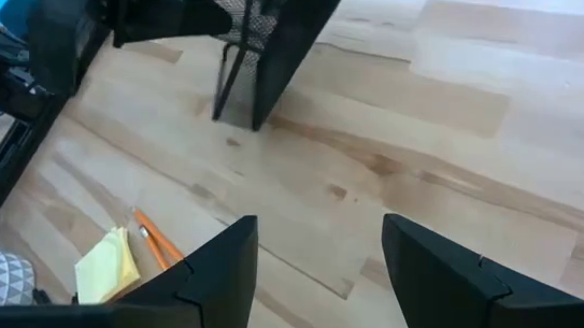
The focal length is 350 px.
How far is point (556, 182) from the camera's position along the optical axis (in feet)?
0.856

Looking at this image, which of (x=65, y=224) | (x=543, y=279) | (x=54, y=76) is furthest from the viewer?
(x=65, y=224)

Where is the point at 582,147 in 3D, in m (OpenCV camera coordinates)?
(0.221, -0.012, 0.261)

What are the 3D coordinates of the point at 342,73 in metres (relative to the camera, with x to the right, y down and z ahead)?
(0.054, -0.097, 0.377)

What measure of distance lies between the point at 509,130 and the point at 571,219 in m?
0.082

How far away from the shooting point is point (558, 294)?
0.060 meters

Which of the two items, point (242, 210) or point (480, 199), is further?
point (242, 210)

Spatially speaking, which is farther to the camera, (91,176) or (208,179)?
(91,176)

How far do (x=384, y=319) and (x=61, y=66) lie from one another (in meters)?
0.278

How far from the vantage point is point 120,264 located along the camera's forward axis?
0.387 metres

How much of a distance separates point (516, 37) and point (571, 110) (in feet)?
0.272

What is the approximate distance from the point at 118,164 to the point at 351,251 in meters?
0.345

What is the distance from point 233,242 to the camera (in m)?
0.083

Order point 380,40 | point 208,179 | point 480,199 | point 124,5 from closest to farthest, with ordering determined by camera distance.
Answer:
point 124,5 → point 480,199 → point 380,40 → point 208,179

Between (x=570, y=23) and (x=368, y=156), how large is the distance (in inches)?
7.98

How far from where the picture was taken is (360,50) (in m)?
0.377

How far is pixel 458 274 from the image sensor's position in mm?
66

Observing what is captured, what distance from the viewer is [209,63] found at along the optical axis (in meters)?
0.471

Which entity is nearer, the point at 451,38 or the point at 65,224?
the point at 451,38

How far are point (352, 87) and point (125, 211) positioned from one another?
12.50 inches

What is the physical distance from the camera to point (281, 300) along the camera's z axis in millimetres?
319

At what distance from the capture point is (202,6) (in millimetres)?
244

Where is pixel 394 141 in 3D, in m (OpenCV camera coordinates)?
(0.096, -0.021, 0.327)
